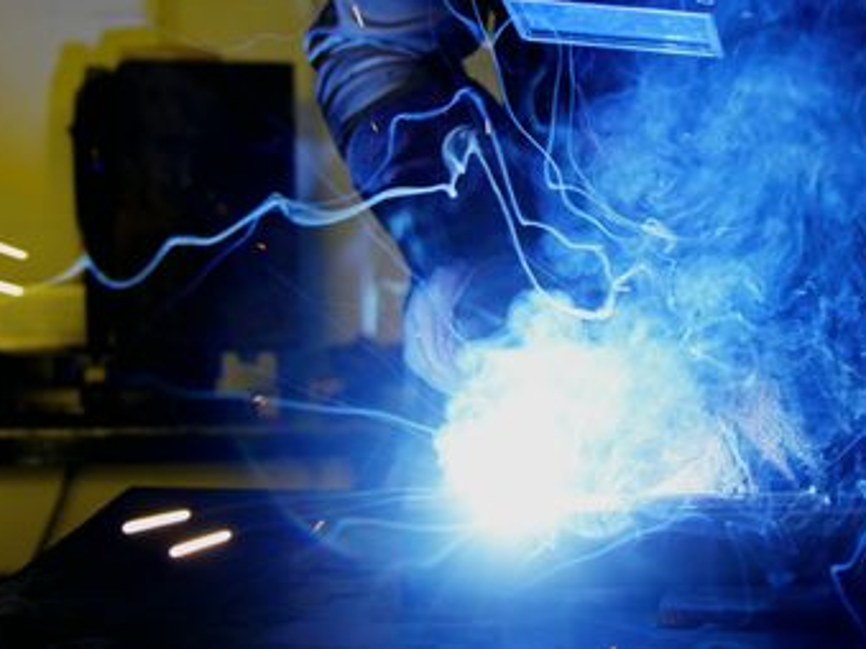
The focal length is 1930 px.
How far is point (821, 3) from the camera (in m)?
1.614
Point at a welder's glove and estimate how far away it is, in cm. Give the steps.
Pixel: (445, 218)
Endpoints: (425, 93), (466, 376)
Size in pixels = √((466 - 425)² + (376 - 93)²) = 286 px
Actual size ≈ 23.0 cm
Distance from the camera = focal length · actual size / size in pixels = 1930 · 23.0 / 286 = 155.2 cm
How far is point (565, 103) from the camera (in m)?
1.646
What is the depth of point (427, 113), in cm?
160.0
